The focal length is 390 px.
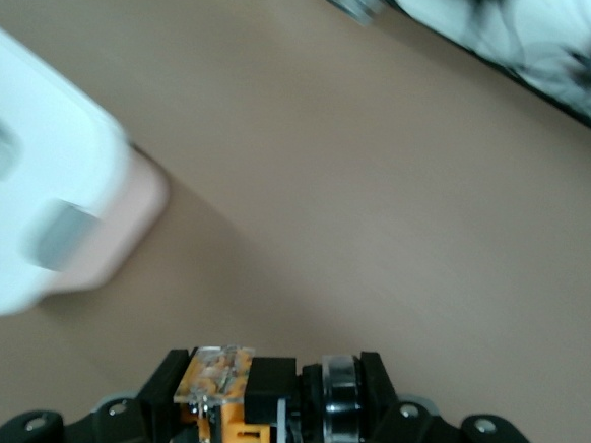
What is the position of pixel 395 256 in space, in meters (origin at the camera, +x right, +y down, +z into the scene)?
(0.121, 0.043, 0.473)

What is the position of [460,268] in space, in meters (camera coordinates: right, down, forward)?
(0.194, 0.056, 0.458)

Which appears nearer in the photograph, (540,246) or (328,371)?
(328,371)

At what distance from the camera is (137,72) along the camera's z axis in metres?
0.58

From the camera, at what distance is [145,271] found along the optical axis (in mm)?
525

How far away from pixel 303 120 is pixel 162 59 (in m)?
0.24

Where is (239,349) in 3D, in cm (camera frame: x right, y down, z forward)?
(-2.2, 4.9, 15.0)

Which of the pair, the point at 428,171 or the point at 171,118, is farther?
the point at 171,118

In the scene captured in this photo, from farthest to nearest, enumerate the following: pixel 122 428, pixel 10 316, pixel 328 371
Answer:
pixel 10 316 → pixel 328 371 → pixel 122 428

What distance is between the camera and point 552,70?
0.42m

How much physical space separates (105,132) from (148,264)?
0.21 meters

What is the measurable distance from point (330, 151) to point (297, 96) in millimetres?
93

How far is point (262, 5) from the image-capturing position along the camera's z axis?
568mm

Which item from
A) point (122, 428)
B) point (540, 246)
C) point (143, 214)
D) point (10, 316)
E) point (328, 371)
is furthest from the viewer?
point (10, 316)

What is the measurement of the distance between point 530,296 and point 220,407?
43.1cm

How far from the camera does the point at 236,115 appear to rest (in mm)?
543

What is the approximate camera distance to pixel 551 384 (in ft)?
1.38

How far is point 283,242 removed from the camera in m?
0.50

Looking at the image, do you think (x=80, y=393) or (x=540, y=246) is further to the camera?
(x=80, y=393)

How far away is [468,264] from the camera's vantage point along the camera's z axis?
457 millimetres

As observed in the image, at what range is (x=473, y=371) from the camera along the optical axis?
43.6cm

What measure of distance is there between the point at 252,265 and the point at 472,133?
32.1 cm

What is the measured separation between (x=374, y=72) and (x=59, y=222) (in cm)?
40.9
